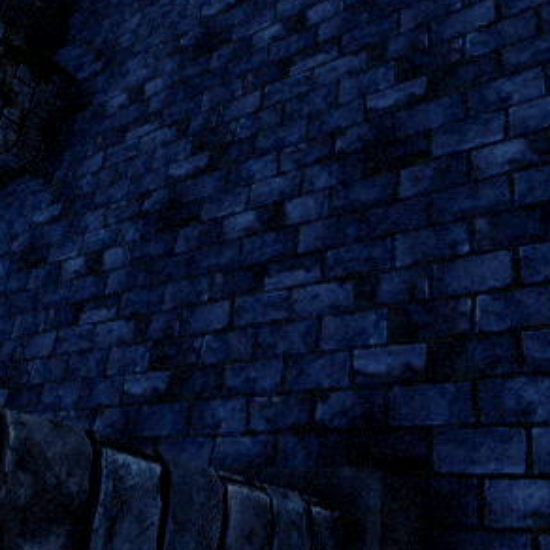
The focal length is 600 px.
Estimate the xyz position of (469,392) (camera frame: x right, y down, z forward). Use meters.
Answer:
(0.78, 0.47, 2.37)

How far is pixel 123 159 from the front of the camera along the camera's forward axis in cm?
459

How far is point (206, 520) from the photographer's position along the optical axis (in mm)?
1377

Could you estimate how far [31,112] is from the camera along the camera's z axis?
5.18 m

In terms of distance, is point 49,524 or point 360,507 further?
point 360,507

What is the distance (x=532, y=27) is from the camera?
9.65 feet

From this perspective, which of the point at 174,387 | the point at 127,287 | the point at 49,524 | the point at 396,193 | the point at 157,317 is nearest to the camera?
the point at 49,524

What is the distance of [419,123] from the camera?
10.2 feet

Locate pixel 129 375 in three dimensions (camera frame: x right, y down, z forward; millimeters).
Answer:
(-849, 595, 3551)

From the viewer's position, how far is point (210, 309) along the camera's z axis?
3.40 m

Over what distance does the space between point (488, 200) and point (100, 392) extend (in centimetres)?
245

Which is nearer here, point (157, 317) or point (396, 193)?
point (396, 193)

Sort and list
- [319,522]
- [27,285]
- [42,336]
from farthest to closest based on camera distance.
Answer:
1. [27,285]
2. [42,336]
3. [319,522]

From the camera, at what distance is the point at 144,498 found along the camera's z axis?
1.24 metres

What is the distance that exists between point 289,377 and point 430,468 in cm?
83

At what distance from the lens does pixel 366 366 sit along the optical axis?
2681 mm

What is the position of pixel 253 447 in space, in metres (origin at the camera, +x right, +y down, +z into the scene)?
(-0.10, 0.82, 2.84)

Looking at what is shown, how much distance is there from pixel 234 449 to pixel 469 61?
7.48 feet

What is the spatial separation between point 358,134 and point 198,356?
1498mm

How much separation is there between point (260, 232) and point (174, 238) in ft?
2.30

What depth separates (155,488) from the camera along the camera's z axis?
1274 mm

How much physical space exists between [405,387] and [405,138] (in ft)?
4.32

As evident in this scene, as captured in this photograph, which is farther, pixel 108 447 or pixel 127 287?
pixel 127 287
